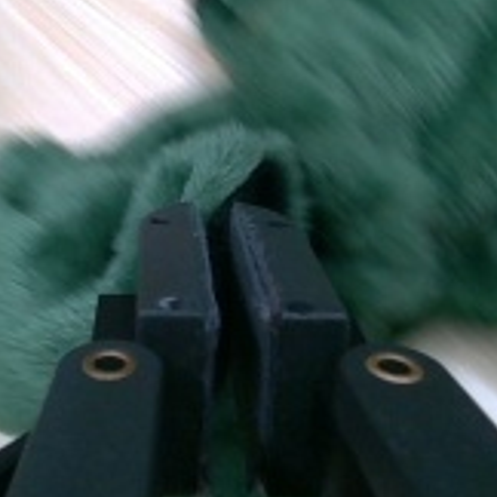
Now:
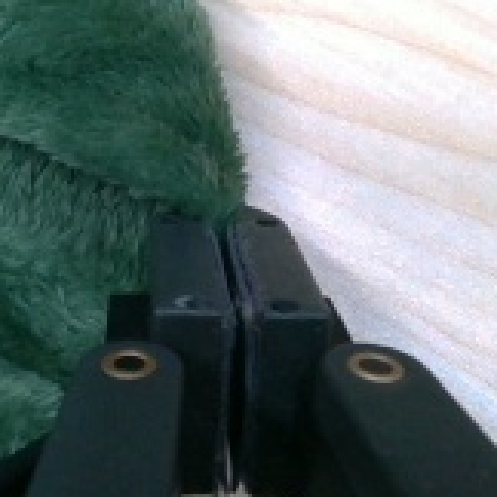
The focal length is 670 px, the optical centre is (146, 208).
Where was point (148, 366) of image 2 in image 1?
on the gripper
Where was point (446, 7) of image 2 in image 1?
out of view
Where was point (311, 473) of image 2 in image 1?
on the gripper
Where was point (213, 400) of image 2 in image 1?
on the gripper
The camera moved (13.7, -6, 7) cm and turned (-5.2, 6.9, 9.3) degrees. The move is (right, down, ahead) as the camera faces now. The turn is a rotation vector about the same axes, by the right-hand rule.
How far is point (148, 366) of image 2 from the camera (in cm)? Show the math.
Same point in image 1: it moves with the camera, so can't triangulate
Depth by eye ≈ 6.7 cm
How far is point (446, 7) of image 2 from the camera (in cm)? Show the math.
Same point in image 1: out of view, so can't triangulate
Depth by eye ≈ 14.2 cm
